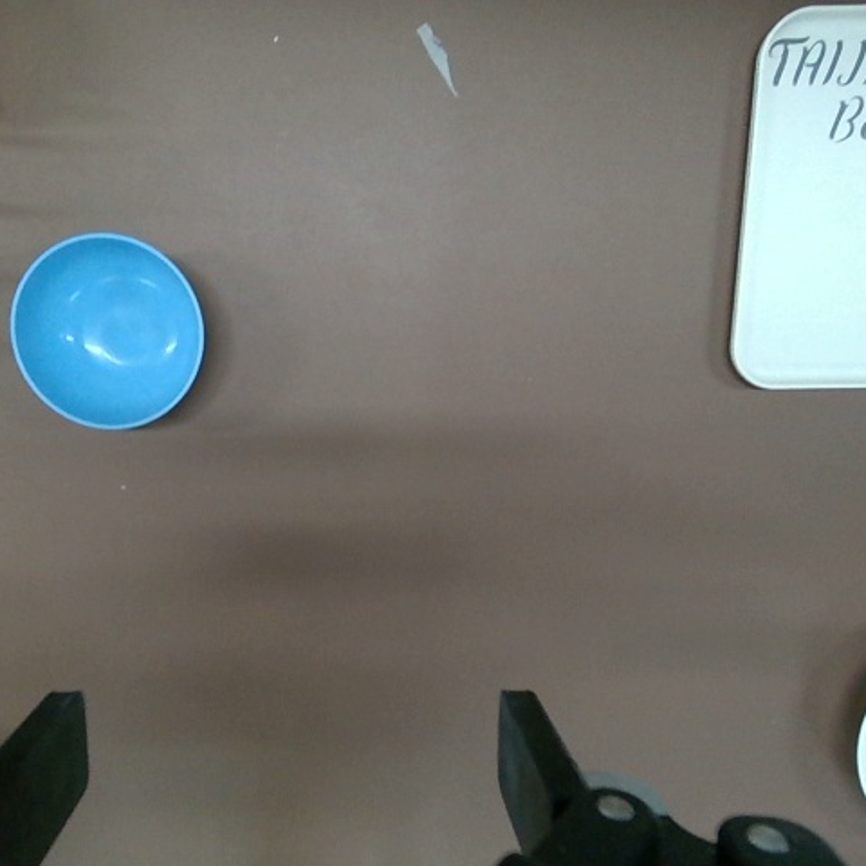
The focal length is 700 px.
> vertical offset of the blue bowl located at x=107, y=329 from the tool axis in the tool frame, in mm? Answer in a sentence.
In the tool frame, the vertical correction needed to align with the blue bowl located at x=107, y=329 is 114 mm up.
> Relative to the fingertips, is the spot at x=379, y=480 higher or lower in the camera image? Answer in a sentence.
In the camera image, the spot at x=379, y=480 appears higher than the fingertips.
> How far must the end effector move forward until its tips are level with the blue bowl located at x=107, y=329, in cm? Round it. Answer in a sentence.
The gripper's remaining advance to be level with the blue bowl located at x=107, y=329 is 37 cm.
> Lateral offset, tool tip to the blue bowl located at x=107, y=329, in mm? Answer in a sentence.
Compared with the fingertips, the blue bowl located at x=107, y=329 sits off to the side by 165 mm left.
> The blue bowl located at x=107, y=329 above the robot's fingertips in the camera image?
Yes.
